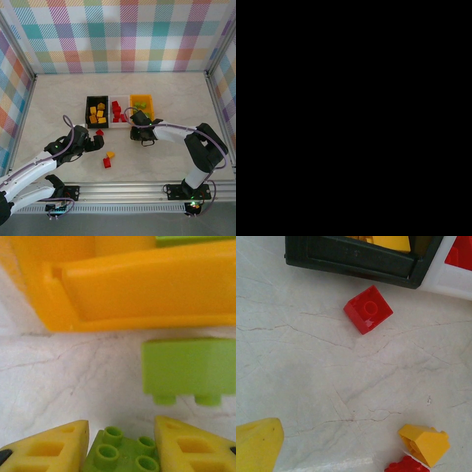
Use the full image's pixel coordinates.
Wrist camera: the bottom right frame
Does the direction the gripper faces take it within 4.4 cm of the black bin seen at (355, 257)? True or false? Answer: False.
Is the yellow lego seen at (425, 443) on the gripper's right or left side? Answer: I'm going with right.
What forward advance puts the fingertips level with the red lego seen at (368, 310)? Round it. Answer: Roughly 11 cm.
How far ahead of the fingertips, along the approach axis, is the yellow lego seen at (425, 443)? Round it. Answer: That'd be 5 cm.
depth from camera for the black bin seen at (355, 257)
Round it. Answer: About 15 cm from the camera.
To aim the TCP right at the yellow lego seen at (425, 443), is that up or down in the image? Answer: Down, as the camera sees it.
